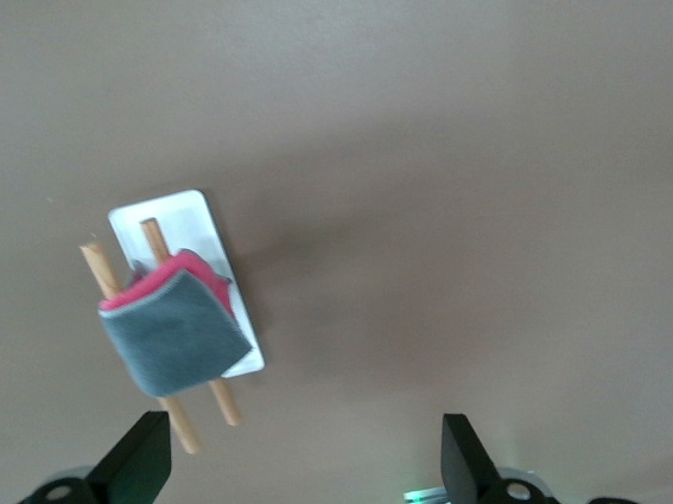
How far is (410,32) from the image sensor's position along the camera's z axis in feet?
1.48

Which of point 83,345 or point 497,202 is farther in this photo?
point 83,345

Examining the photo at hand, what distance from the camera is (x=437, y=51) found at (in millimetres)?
460

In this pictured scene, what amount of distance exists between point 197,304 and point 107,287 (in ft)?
0.25

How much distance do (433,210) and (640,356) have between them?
0.37m

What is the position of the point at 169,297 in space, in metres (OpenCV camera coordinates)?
(-0.147, 0.040, 0.403)

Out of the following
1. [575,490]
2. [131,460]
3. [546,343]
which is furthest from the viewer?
[575,490]

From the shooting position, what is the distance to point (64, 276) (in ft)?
1.73

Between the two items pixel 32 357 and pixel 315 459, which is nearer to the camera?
pixel 32 357

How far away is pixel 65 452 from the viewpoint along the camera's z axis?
0.62m

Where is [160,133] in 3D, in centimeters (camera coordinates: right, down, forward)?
(-18.2, -12.3, 47.4)

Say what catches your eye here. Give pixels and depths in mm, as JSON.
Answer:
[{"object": "towel", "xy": [176, 333], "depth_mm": 420}]

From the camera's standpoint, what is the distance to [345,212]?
51.7 centimetres

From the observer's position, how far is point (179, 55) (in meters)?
0.45

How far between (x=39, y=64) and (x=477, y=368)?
1.984ft

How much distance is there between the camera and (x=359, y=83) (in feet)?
1.53

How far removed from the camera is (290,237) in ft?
1.72

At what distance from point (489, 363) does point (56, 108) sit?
0.58 metres
